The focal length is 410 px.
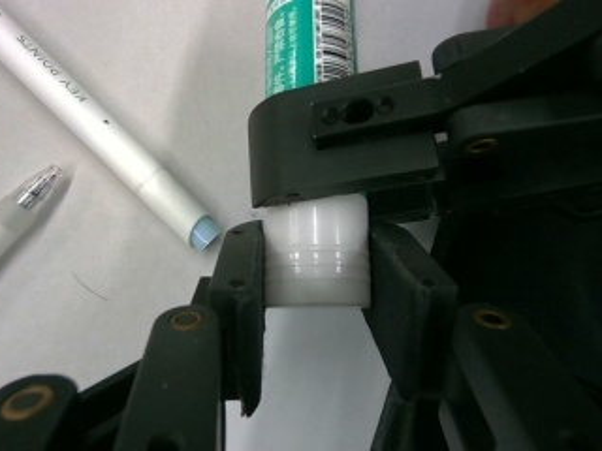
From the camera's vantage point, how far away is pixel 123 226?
13.7 cm

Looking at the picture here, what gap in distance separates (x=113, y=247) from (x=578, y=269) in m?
0.18

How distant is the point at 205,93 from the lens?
0.15 metres

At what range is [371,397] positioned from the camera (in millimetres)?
153

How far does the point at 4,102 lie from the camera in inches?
5.17

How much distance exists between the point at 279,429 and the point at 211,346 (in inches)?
4.03

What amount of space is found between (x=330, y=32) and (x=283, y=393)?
0.12 metres

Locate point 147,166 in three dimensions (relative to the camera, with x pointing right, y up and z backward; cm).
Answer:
(-5.0, 1.9, -13.0)

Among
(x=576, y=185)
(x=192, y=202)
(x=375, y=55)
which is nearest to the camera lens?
(x=576, y=185)

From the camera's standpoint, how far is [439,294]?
6.7 cm

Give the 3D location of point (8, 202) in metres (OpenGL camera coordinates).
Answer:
(-0.092, 0.007, -0.123)

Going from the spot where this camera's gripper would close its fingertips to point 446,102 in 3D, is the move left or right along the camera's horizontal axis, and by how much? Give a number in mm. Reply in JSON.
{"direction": "right", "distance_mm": 19}

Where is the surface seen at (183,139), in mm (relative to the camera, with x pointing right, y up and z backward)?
(-42, 30, -143)

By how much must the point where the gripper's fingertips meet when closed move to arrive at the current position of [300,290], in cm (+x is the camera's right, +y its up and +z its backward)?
(-0.4, -0.5, 3.5)

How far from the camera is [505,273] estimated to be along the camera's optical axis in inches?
6.68

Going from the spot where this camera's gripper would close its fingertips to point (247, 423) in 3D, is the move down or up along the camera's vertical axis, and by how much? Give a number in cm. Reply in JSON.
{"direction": "down", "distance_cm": 6.2}

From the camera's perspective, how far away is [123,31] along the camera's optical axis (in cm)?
14.1

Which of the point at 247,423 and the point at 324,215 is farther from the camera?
the point at 247,423

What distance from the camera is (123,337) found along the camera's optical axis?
13.5cm

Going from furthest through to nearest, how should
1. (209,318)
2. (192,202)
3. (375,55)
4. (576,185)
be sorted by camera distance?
(375,55) > (192,202) > (576,185) > (209,318)

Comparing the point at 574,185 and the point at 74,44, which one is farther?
the point at 74,44

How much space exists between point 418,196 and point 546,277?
10.9 centimetres

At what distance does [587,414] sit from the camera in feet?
0.16

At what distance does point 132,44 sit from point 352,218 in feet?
0.37

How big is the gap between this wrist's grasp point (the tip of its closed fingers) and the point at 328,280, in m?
0.04

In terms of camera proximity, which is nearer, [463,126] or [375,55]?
[463,126]
